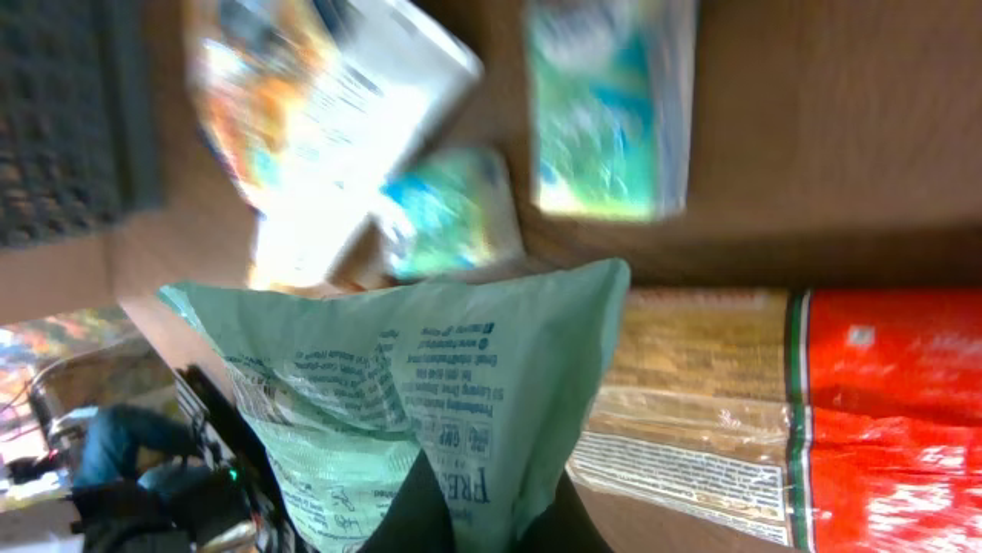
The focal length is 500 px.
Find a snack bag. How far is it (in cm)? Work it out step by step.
Location: (448, 221)
Endpoints: (436, 155), (458, 269)
Size in pixels = √((458 - 436)² + (269 - 155)²) = 116 px
True size ≈ 5.5 cm
Distance = focal length · true size / size in pixels = 500 · 5.5 / 116 = 23.7 cm
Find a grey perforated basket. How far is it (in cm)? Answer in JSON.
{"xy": [77, 131], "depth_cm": 48.5}
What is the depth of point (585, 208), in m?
0.182
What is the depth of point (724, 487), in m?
0.161
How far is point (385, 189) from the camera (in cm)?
25.9
